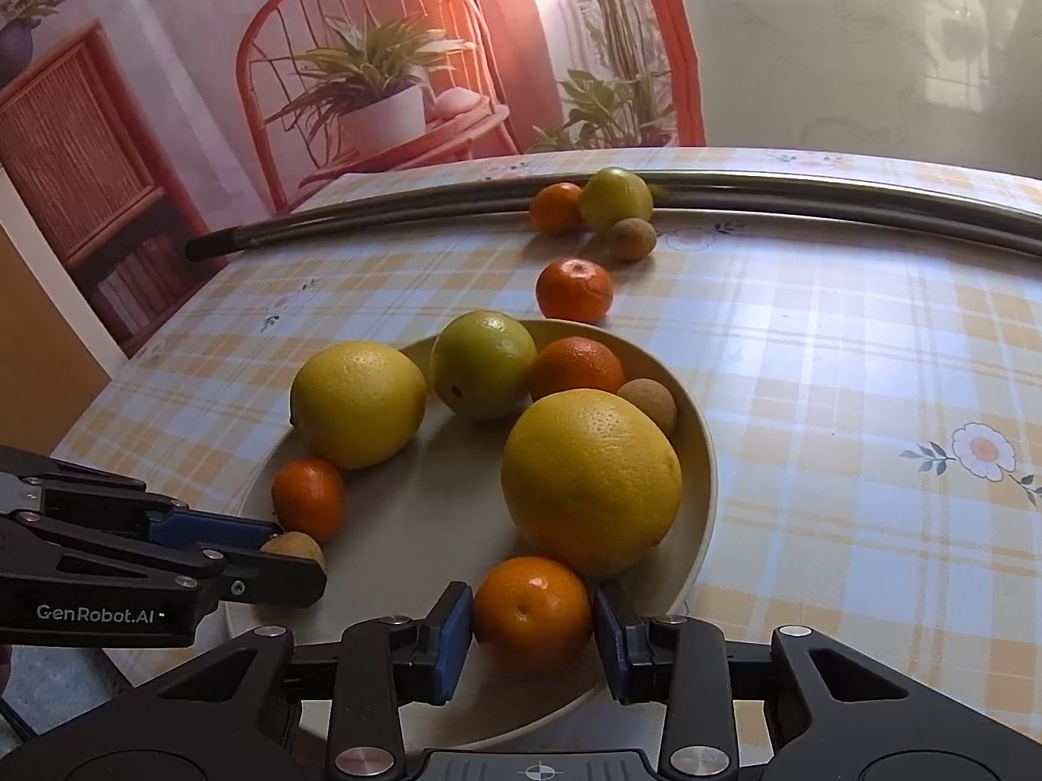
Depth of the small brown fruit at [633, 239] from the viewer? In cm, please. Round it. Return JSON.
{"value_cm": 31}
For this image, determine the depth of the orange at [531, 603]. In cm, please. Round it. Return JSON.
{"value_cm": 13}
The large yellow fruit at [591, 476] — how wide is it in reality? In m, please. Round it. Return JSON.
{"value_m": 0.05}
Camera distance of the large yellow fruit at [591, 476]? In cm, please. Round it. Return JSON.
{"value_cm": 16}
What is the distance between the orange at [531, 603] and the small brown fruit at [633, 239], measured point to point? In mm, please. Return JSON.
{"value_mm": 249}
